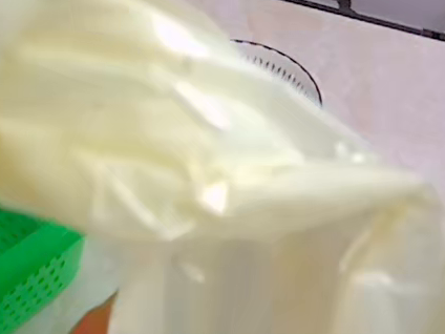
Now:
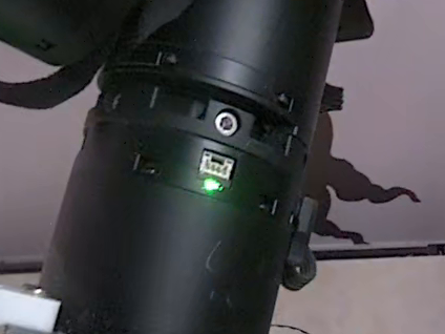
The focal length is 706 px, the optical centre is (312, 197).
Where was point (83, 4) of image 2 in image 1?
moved
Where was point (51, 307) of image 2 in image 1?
moved
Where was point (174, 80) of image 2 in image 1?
moved
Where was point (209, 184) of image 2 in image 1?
out of view
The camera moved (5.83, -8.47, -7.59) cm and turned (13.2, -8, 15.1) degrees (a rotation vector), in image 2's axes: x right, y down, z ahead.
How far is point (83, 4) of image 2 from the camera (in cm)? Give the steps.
In image 1: it moved, so can't triangulate
Depth ≈ 14.5 cm
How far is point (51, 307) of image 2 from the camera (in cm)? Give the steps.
In image 1: it moved, so can't triangulate
Depth ≈ 14.4 cm
